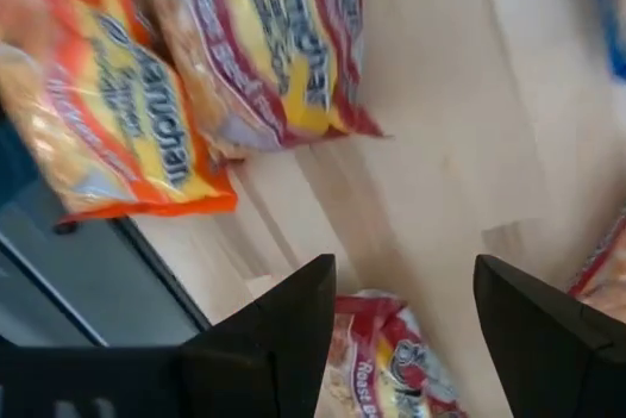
Q1. Looking at a transparency of this image from the side where it reads correctly, is the orange Maruchan noodle packet at (89, 92) to the right or left?
A) left B) right
A1. A

Q2. Sliding the camera sideways to get the orange Maruchan noodle packet at (89, 92) out of the shot quickest, which way should it move, right or left?
A) left B) right
A2. B

